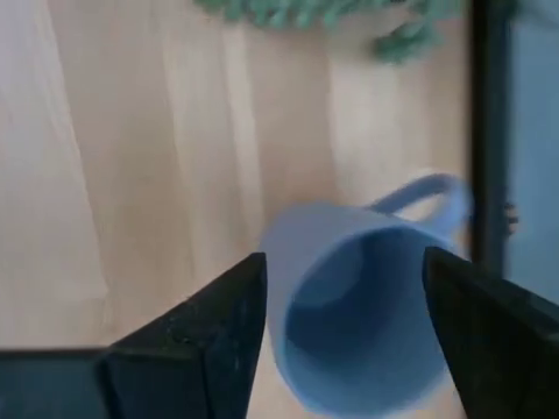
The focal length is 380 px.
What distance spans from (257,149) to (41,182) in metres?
0.115

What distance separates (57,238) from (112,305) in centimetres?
4.7

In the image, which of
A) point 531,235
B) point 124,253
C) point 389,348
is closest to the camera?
point 389,348

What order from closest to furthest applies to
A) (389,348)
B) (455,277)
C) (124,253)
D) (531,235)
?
(455,277)
(389,348)
(124,253)
(531,235)

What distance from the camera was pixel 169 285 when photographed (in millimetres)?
226

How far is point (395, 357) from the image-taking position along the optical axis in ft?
0.576

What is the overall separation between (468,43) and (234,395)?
266mm

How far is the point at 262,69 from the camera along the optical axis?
219 mm

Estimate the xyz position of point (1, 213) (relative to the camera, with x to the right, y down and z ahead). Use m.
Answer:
(-0.141, 0.002, 0.199)

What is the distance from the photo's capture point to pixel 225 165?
8.75 inches

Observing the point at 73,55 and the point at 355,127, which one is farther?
the point at 355,127

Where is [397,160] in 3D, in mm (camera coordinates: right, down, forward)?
(80, -33, 248)

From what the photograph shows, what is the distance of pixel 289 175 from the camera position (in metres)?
0.232

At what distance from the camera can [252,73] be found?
0.218 meters

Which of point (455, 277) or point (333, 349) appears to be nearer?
point (455, 277)

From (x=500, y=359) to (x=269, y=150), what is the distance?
179 millimetres

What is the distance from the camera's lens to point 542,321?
5.9 cm

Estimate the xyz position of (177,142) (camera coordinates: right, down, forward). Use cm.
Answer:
(-5.6, -3.7, 21.4)

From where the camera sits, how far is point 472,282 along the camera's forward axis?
7.5 centimetres

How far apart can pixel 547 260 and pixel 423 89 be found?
185 millimetres

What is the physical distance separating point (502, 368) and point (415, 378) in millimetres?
111

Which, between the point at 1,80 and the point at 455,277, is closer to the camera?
the point at 455,277

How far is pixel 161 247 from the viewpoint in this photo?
0.725ft
